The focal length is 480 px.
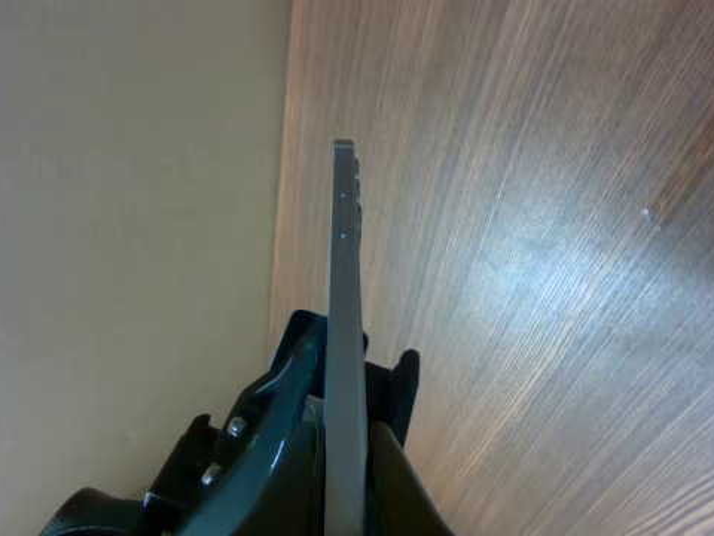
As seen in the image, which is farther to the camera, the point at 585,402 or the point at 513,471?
the point at 513,471

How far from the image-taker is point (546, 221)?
36.4cm

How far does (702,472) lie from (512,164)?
0.259 meters

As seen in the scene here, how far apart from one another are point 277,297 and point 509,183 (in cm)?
45.2

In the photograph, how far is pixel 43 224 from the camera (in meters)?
0.438

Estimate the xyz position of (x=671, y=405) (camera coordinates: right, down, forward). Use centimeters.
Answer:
(22.2, 9.7, 34.4)

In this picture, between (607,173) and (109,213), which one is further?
(109,213)

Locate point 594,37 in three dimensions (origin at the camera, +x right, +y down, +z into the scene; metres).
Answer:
(0.145, -0.141, 0.296)

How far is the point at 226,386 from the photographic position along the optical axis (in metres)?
0.817

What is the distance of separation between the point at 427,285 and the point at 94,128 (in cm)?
34.1

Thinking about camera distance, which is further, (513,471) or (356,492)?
(513,471)

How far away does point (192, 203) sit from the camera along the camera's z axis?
54.7 centimetres

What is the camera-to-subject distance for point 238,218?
1.997ft

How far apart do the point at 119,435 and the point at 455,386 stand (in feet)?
1.657

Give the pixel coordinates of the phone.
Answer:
(347, 255)

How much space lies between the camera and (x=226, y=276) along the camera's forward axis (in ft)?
2.159

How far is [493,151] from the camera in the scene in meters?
0.376

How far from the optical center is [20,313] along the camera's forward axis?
0.473m
